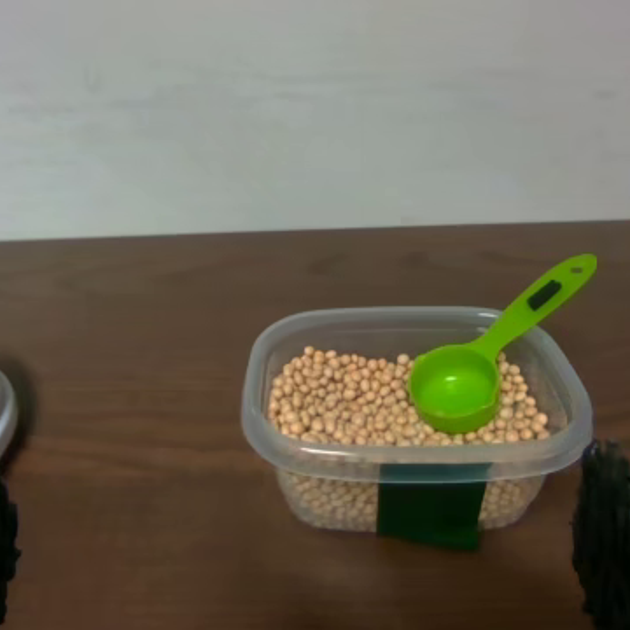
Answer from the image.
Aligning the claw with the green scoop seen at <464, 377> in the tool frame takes 0.091 m to the right and 0.079 m down.
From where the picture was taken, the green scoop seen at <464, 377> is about 0.289 m away.
